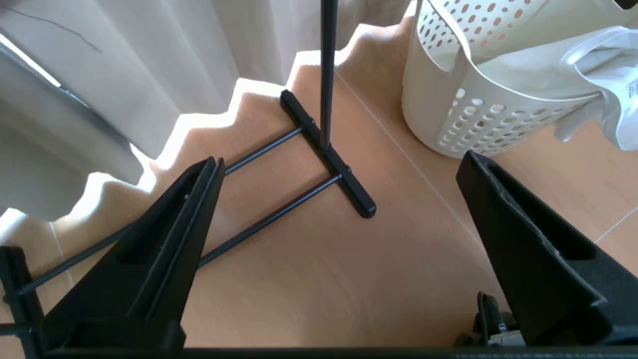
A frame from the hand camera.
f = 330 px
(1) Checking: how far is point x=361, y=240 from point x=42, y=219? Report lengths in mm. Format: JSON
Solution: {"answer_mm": 729}
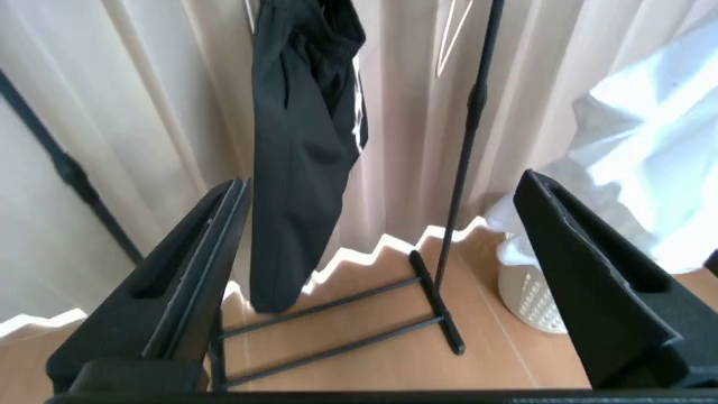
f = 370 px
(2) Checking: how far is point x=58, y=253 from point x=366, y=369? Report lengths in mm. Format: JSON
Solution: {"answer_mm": 998}
